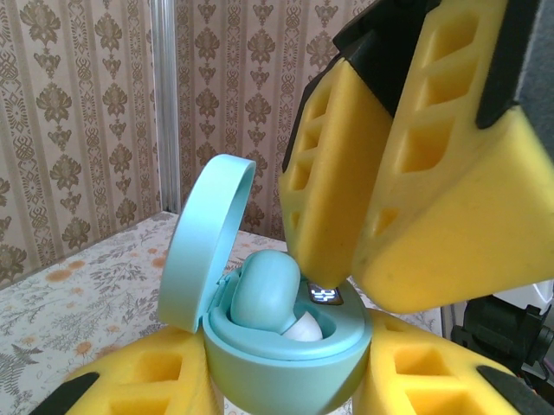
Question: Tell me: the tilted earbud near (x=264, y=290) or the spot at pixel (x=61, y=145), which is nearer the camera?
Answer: tilted earbud near (x=264, y=290)

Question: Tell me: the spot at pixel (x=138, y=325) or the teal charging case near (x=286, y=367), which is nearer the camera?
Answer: teal charging case near (x=286, y=367)

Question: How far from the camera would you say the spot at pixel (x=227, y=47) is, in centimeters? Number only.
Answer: 78.1

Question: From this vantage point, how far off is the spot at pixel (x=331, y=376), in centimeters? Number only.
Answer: 7.1

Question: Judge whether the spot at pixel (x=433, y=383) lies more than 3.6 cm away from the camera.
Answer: yes

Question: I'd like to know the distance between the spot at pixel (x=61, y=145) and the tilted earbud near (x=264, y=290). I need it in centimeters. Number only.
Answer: 73.2

